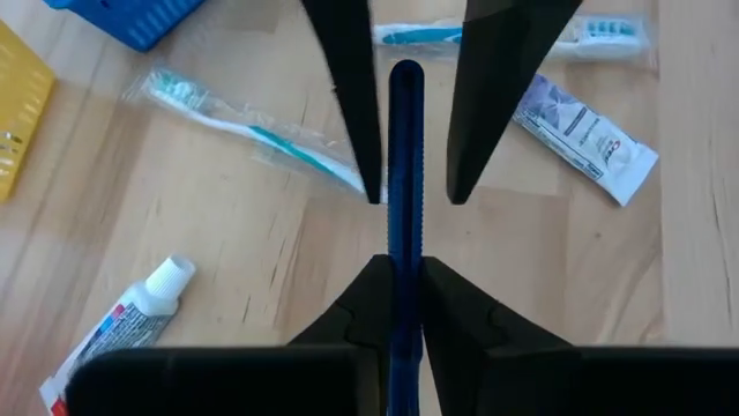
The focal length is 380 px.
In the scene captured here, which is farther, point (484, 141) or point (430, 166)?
point (430, 166)

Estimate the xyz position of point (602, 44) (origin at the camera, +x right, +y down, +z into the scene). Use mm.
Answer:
(131, -95, 211)

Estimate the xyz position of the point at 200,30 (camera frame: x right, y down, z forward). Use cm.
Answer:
(-11.5, -12.0, 24.7)

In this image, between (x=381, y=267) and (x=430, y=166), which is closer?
(x=381, y=267)

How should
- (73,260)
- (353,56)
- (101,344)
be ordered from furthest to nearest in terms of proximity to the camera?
(73,260) → (101,344) → (353,56)

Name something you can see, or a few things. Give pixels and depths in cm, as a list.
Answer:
- wrapped toothbrush (248,128): 21.5 cm
- dark blue razor handle (404,173): 10.4 cm
- white tube (583,138): 19.3 cm

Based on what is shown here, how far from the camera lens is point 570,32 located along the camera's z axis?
0.705 ft

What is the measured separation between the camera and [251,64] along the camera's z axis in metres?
0.24

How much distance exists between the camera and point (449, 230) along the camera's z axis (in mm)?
200

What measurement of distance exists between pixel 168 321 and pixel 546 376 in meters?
0.21

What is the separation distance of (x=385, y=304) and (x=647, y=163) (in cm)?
19.2

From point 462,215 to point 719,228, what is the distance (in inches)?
5.13

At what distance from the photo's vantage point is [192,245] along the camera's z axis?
0.689 feet

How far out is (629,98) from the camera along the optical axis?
0.690 feet

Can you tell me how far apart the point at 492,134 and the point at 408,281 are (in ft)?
0.15

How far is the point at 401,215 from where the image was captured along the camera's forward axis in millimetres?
103

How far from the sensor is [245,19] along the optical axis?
0.806ft

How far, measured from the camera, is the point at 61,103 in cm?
24.1
